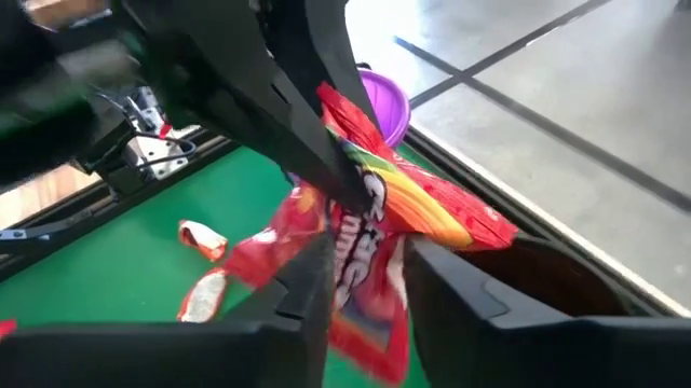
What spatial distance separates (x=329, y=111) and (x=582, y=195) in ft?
5.17

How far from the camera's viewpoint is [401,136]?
1.182ft

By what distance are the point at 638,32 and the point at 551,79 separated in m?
0.68

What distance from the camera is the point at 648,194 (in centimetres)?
135.3

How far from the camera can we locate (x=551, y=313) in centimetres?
6.1

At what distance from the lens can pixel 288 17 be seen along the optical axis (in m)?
0.12

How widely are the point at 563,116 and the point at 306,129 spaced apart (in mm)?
1899

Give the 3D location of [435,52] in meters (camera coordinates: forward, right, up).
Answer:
(2.108, 0.548, 0.835)

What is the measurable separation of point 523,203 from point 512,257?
14.6cm

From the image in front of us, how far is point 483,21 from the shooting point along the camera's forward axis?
225.1 cm

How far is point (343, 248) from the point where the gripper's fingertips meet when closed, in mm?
18

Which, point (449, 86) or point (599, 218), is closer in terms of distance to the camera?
point (599, 218)

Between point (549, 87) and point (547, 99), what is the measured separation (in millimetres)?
101

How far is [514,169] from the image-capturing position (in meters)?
1.50

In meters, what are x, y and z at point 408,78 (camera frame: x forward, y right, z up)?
(1.982, 0.362, 0.637)

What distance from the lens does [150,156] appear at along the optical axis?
54.2 cm

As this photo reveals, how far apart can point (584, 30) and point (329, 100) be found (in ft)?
8.46

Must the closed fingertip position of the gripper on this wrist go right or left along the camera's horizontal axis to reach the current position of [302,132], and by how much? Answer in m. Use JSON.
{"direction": "left", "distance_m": 0.024}

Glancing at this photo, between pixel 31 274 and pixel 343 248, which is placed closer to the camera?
pixel 343 248

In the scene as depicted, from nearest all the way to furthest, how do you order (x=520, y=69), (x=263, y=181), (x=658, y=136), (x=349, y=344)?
(x=349, y=344) < (x=263, y=181) < (x=658, y=136) < (x=520, y=69)

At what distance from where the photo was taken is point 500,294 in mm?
67

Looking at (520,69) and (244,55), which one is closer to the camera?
(244,55)

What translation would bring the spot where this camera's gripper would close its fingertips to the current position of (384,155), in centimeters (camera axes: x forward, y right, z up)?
(1.0, 0.3, 3.0)

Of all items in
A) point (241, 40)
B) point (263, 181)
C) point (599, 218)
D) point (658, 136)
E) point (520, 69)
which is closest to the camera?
point (241, 40)

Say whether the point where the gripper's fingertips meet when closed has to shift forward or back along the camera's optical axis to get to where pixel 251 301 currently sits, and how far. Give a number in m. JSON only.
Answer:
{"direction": "back", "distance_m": 0.044}

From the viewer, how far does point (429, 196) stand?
4.28 inches

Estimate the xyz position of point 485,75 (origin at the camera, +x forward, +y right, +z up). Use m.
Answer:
(1.914, 0.769, 0.629)
